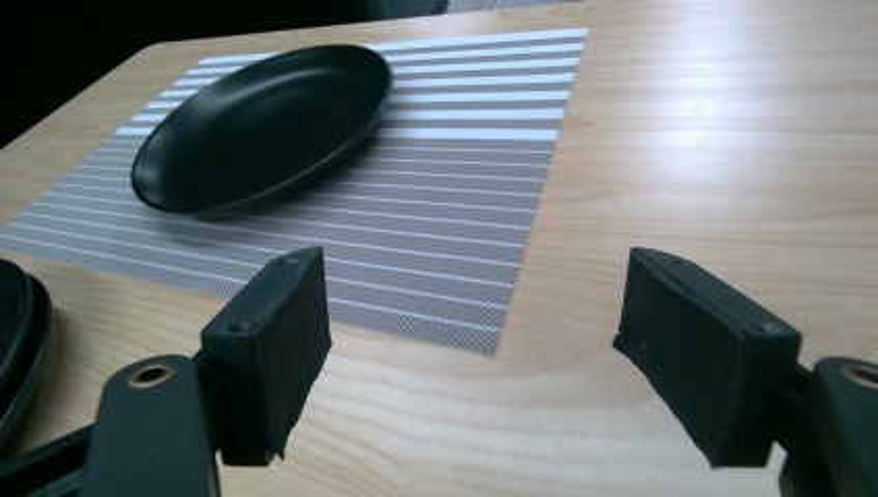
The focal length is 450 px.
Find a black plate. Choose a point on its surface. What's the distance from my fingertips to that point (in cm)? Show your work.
Where the fingertips would meet: at (473, 274), depth: about 11.2 cm
Black plate: at (272, 123), depth: about 37.9 cm
Forward = object depth - fingertip depth = 37.9 - 11.2 = 26.7 cm
Right of the fingertips: about -14.9 cm
Down from the fingertips: about -11.2 cm
Distance = sqrt(forward^2 + right^2 + down^2) = sqrt(26.7^2 + (-14.9)^2 + (-11.2)^2) = 32.6 cm
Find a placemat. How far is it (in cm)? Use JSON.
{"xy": [415, 218], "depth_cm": 26.8}
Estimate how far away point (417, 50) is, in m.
0.414
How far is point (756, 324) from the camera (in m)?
0.066
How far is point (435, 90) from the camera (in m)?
0.359
